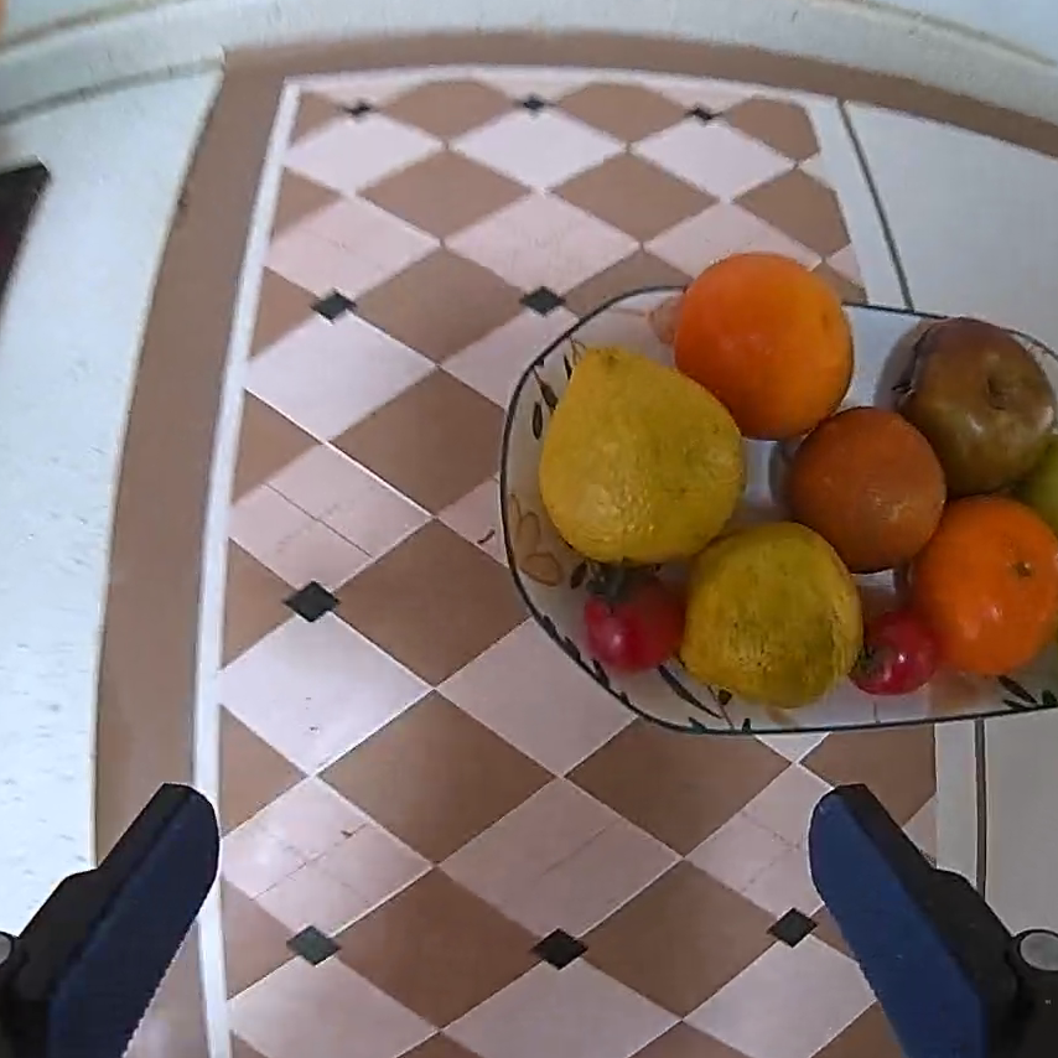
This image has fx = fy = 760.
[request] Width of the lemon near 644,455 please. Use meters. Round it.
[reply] 0.06 m
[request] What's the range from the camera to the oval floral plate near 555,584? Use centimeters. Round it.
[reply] 24 cm
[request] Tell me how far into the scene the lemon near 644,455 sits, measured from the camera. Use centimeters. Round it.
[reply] 20 cm
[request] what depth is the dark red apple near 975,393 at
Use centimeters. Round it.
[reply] 22 cm
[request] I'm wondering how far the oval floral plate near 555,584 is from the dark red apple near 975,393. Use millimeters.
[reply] 158 mm
